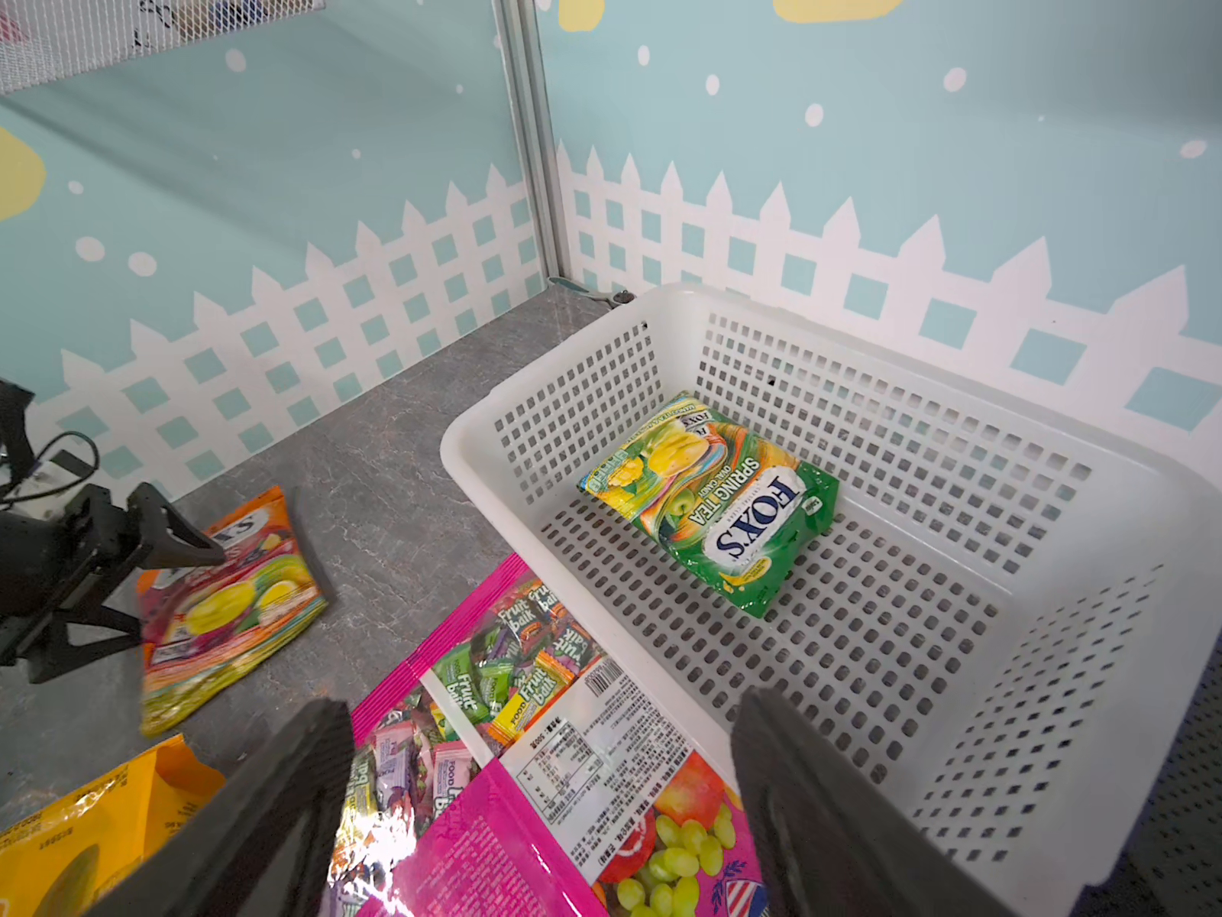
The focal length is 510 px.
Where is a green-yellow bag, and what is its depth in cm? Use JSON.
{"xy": [716, 499], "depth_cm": 38.8}
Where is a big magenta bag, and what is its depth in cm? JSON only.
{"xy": [479, 858], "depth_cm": 24.4}
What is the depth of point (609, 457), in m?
0.44
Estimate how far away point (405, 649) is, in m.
0.38
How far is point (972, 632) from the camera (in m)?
0.32
